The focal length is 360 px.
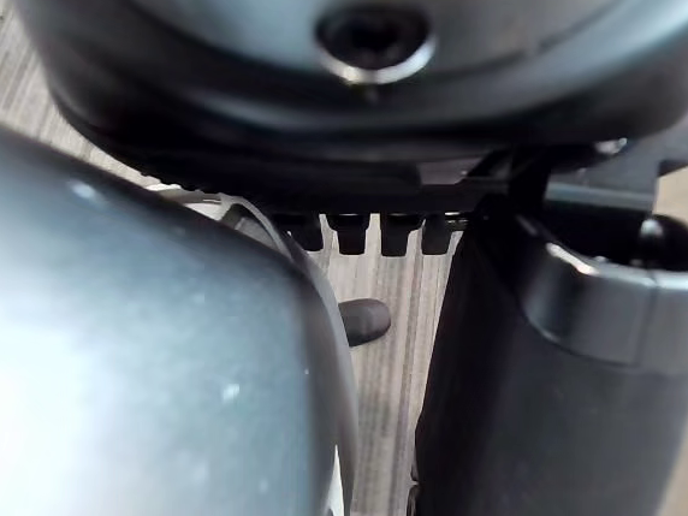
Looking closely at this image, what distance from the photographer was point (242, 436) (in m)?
0.066

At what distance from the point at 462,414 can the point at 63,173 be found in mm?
85

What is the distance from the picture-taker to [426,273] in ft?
1.988

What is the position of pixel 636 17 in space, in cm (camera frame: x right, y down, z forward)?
(3.3, -2.7, 3.9)

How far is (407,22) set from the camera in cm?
4.3

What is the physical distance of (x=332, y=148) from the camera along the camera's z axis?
56 millimetres

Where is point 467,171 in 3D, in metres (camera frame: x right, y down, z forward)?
(0.021, -0.015, 0.061)

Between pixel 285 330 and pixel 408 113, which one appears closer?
pixel 408 113

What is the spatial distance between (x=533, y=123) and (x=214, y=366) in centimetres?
6.6

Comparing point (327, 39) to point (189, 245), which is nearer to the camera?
point (327, 39)

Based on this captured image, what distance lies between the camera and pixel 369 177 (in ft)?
0.214

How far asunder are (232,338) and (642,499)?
0.243 feet

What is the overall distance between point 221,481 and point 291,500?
0.050 ft

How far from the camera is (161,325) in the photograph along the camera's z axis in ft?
0.216

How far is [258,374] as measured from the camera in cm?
7.2

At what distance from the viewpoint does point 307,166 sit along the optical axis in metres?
0.062

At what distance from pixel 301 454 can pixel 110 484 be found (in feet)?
0.105

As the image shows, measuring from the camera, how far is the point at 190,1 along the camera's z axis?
0.146 feet

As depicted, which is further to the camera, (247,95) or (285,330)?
(285,330)

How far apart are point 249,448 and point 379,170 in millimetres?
55

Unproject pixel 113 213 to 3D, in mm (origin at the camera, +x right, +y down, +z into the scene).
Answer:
(-43, -8, 71)
